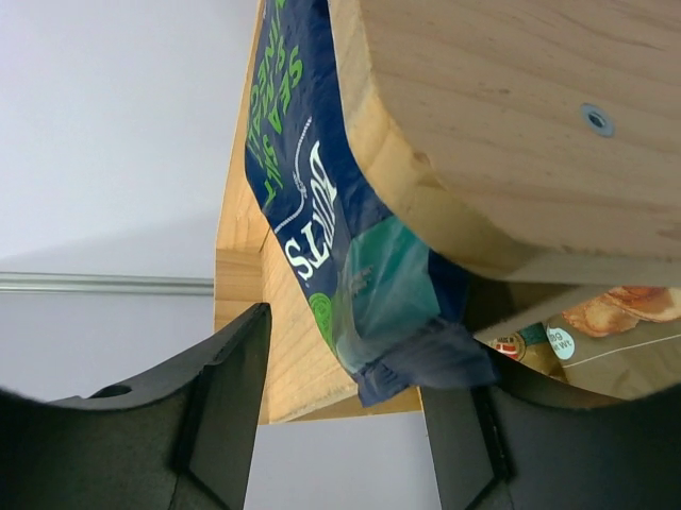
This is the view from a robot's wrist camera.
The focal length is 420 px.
| the surface at 495,304 distance from lens | 0.12 m |
| the surface at 365,353 distance from lens | 0.11 m |
| the surface at 634,29 distance from lens | 0.13 m |
